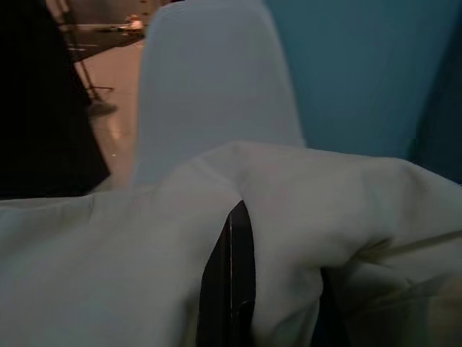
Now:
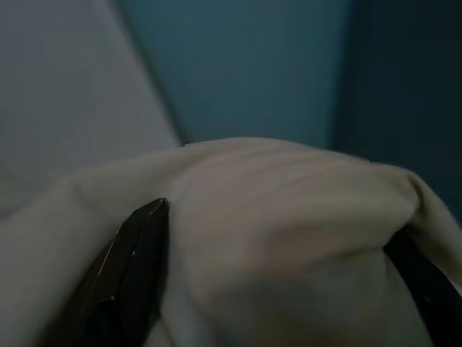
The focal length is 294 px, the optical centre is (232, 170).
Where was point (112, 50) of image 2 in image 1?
[280, 94]
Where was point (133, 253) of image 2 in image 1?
on the gripper
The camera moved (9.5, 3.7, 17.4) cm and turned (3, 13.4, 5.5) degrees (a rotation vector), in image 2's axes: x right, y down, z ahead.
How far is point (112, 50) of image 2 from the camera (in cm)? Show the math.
In image 1: (280, 94)
Lens distortion: small
Corrected for the turn = (280, 94) rotated by (-3, -13.4, -5.5) degrees = (204, 110)
Parallax in x = 204 - 112 = 92 px
Pixels from centre = 204 - 232 = -28 px
Depth = (focal length × move right - pixels from centre × move ahead) / parallax = (294 × 9.5 - (-28) × 17.4) / 92 = (2793 - (-487.2)) / 92 = 3280.2 / 92 = 35.7 cm
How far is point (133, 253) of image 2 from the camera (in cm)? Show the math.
In image 1: it moves with the camera, so can't triangulate
Depth ≈ 7.4 cm
